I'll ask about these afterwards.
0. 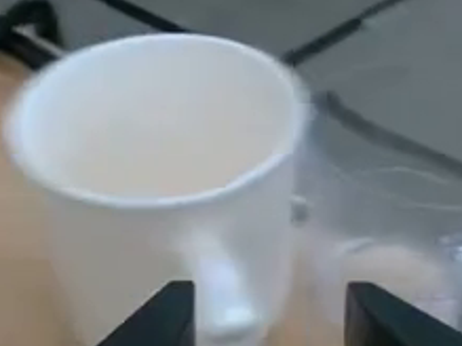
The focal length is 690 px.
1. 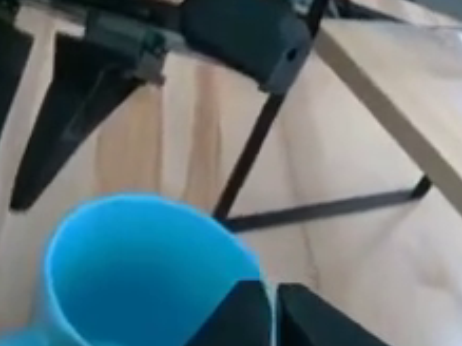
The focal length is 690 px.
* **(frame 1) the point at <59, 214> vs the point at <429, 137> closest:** The point at <429, 137>.
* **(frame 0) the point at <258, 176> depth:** 17.5 centimeters.
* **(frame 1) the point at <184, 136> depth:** 47.6 centimeters.
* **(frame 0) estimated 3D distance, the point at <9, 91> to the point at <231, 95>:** 47.0 centimeters.
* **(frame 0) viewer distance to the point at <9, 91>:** 63.3 centimeters.
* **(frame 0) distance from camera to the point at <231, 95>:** 21.3 centimeters.
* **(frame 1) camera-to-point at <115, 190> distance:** 40.9 centimeters.
